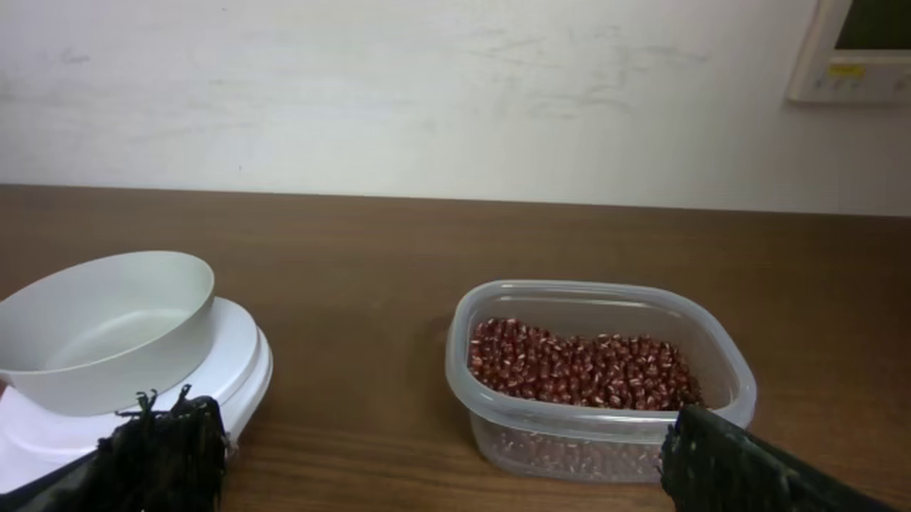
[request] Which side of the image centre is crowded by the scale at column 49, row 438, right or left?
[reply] Left
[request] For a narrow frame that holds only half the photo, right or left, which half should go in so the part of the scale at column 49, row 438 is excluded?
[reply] Right
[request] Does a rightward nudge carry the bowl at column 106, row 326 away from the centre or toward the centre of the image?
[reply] Toward the centre
